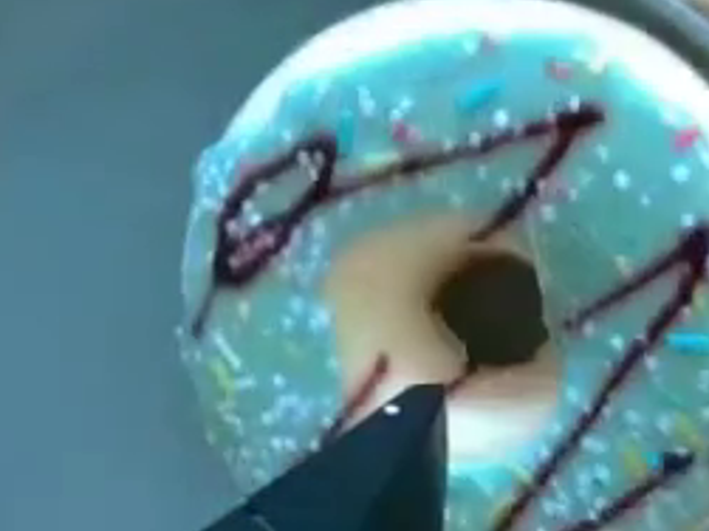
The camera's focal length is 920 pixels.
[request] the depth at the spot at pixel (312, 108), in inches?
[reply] About 4.5 inches.
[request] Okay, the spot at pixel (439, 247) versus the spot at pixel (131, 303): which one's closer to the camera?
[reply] The spot at pixel (439, 247).
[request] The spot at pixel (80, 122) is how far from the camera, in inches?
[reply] About 5.8 inches.
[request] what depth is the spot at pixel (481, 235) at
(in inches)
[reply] About 4.4 inches.
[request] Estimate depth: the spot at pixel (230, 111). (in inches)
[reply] About 5.5 inches.
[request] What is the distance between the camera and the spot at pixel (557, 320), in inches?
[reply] About 4.4 inches.
